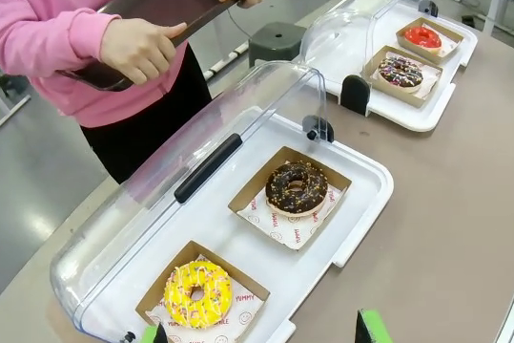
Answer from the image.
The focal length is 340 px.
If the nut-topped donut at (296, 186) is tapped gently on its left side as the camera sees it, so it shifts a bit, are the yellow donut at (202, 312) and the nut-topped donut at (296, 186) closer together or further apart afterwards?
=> Further apart.
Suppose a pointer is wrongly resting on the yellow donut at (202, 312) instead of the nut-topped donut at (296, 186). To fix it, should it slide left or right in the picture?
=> Right.
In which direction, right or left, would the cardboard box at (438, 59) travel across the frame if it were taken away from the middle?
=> Right.
